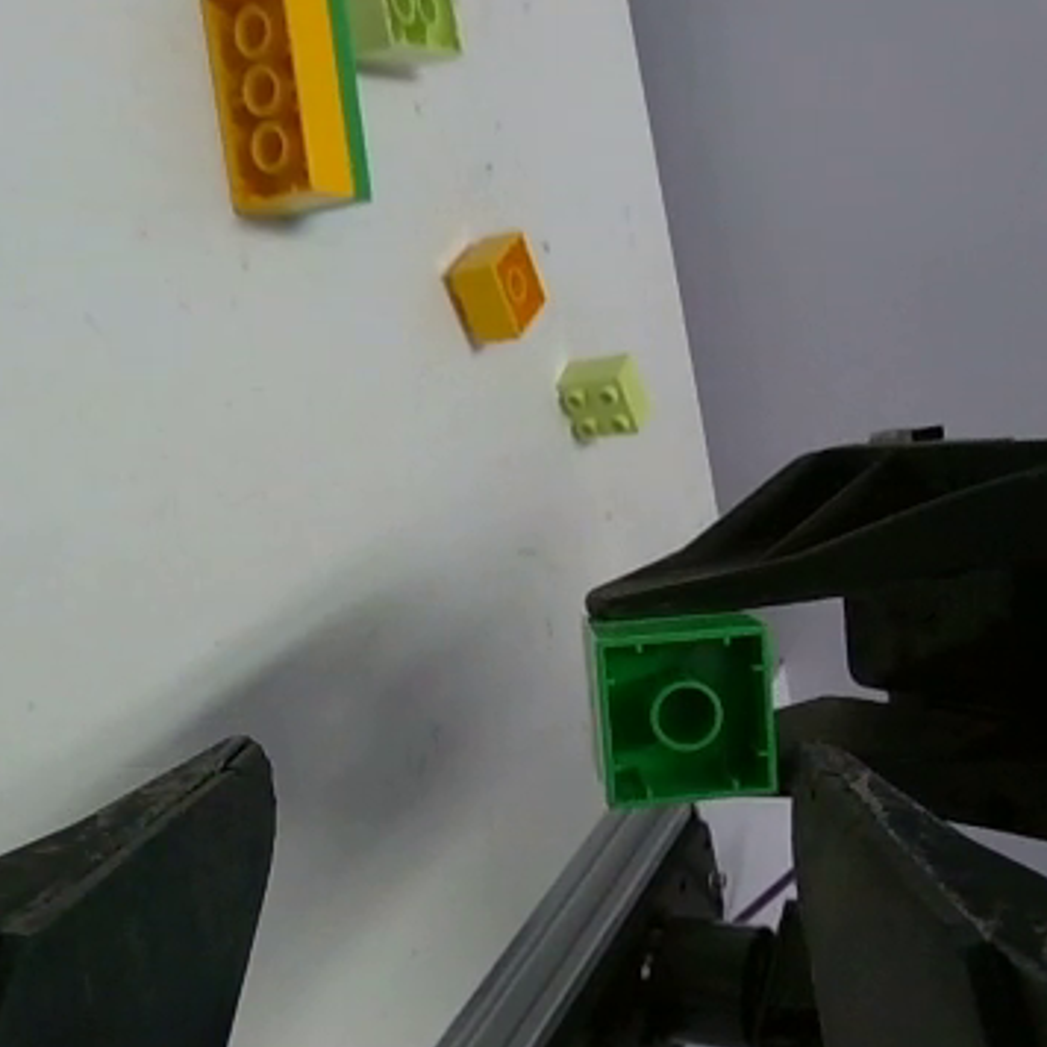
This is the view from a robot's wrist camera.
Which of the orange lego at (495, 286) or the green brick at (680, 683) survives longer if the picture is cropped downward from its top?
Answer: the green brick
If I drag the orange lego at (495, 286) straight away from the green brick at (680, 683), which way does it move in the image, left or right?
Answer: left
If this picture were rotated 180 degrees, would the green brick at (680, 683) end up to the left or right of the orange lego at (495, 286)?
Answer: left
